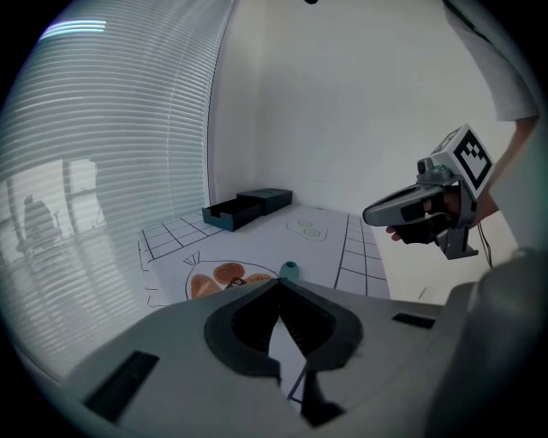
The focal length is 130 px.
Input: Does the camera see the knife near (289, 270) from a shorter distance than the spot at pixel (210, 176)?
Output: yes
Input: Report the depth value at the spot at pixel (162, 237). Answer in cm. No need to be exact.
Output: 27 cm
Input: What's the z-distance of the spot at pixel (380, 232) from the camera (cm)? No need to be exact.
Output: 47 cm
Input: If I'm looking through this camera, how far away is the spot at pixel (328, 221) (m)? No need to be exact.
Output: 0.44 m
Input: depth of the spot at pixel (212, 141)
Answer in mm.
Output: 452 mm
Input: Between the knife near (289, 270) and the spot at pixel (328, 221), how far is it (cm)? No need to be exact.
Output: 31 cm
